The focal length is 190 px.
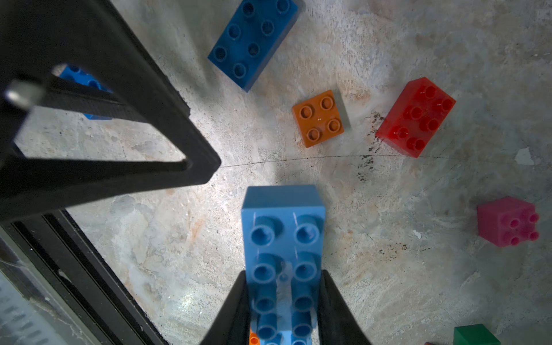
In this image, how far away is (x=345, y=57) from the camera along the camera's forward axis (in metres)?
0.15

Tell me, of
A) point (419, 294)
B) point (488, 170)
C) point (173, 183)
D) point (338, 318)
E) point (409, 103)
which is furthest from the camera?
point (419, 294)

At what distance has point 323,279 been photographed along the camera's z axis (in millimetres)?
78

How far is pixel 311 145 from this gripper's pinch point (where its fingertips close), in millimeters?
92

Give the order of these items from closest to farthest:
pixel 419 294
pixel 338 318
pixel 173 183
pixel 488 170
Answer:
pixel 338 318 → pixel 173 183 → pixel 488 170 → pixel 419 294

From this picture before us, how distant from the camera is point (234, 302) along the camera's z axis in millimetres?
72

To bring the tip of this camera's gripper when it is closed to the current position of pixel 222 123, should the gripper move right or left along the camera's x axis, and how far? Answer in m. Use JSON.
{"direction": "left", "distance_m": 0.048}

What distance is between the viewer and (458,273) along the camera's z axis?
7.97 inches

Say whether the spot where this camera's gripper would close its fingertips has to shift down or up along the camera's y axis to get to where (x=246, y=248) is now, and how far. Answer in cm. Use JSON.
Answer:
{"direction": "up", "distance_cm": 2.3}

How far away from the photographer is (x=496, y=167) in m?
0.18

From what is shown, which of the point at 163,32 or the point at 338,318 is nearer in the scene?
the point at 338,318

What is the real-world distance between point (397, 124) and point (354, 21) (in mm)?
81

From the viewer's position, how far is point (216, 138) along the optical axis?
0.17 metres

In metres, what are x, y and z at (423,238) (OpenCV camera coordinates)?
(0.143, 0.063, 0.193)

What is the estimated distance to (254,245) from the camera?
0.07 m

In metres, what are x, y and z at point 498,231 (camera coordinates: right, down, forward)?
(0.194, 0.050, 0.171)

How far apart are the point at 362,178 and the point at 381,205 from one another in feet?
0.10

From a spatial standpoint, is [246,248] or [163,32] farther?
[163,32]

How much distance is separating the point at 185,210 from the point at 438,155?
9.28 inches

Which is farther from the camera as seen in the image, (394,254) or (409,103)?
(394,254)

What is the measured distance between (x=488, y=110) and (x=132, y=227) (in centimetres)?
33.4

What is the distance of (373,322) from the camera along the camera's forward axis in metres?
0.21

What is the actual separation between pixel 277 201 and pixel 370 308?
21.1 cm

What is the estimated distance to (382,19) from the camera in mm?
150

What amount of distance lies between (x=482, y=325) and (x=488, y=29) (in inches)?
11.01

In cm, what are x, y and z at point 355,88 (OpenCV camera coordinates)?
(6.3, -6.3, 16.0)

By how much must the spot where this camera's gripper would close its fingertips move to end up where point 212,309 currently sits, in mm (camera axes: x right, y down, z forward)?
(-72, 86, 109)
